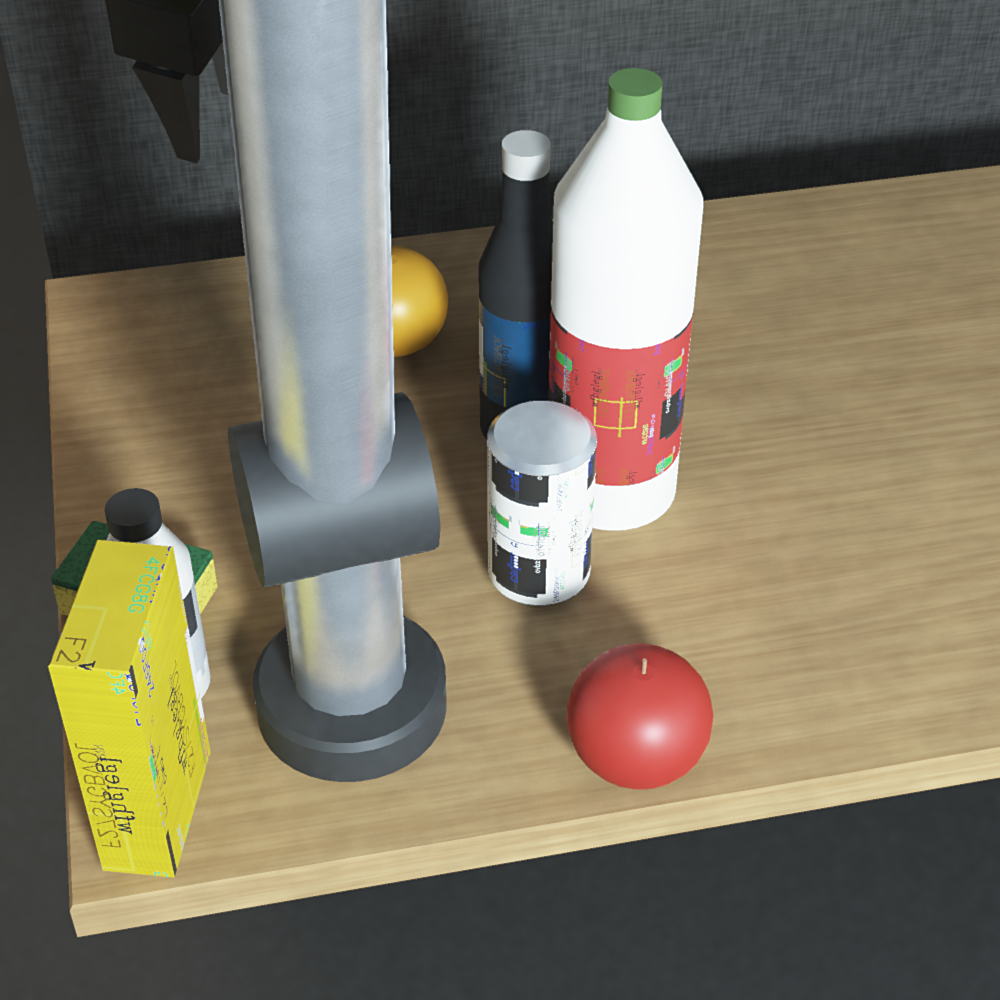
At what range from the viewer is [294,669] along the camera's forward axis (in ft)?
3.375

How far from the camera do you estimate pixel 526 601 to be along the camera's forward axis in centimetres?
113.2

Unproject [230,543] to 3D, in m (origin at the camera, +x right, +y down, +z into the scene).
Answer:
(-0.177, 0.029, 1.179)

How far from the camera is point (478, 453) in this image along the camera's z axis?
1242 mm

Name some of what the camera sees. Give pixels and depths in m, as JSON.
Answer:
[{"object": "box", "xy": [132, 706], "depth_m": 0.889}, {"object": "can", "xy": [540, 502], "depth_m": 1.070}]

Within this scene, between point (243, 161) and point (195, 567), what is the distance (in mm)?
410

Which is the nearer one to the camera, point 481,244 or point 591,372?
point 591,372

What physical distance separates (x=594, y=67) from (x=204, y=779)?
30.79 inches

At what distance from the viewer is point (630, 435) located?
1.130 meters

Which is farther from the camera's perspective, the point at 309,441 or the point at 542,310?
the point at 542,310

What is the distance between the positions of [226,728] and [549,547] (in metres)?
0.223

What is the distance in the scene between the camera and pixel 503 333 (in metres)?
1.172

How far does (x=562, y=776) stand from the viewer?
1043 millimetres

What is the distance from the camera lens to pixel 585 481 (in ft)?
3.528

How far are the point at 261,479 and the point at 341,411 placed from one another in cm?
7.0

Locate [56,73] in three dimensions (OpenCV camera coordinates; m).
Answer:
(-0.359, -0.345, 1.451)

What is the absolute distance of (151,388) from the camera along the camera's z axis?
1291mm

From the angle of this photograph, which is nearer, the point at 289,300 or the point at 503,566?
the point at 289,300
